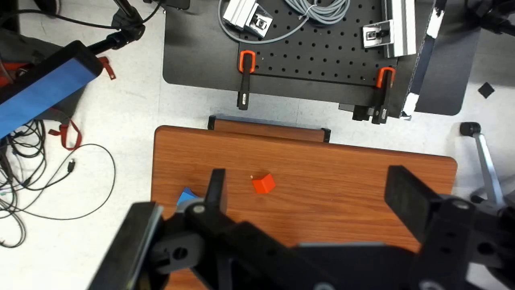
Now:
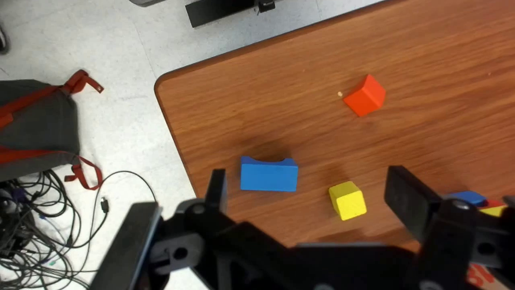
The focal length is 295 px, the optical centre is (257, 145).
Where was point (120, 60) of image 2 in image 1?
[139, 64]
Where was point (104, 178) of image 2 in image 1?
[82, 144]
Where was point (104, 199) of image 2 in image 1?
[73, 160]
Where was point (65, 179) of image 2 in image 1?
[49, 132]
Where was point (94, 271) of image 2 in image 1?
[35, 216]
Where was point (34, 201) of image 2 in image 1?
[15, 138]
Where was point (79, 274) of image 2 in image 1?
[19, 212]
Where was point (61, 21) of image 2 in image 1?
[108, 16]
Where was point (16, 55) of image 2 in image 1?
[60, 24]
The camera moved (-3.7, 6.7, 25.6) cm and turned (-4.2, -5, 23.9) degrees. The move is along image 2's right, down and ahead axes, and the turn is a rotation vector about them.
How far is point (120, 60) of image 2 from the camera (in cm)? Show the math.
In image 1: (139, 64)
Lens distortion: small
With the camera's turn undone = (139, 64) rotated by (4.2, 5, -23.9) degrees = (139, 93)
Shift in y = 93 - 60 = 33 px
Pixels from centre = 93 - 145 = -52 px
Depth = (focal length * move down - pixels from centre * move ahead) / shift = (295 * 6.7 - (-52) * 25.6) / 33 = (1976.5 - (-1331.2)) / 33 = 3307.7 / 33 = 100.2 cm
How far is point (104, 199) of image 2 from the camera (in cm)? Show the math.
In image 1: (73, 160)
Lens distortion: small
With the camera's turn undone = (73, 160) rotated by (4.2, 5, -23.9) degrees = (124, 203)
Shift in x = 124 - 104 = 20 px
Pixels from centre = 124 - 257 = -133 px
Depth = (focal length * move right - pixels from centre * move ahead) / shift = (295 * (-3.7) - (-133) * 25.6) / 20 = (-1091.5 - (-3404.8)) / 20 = 2313.3 / 20 = 115.7 cm
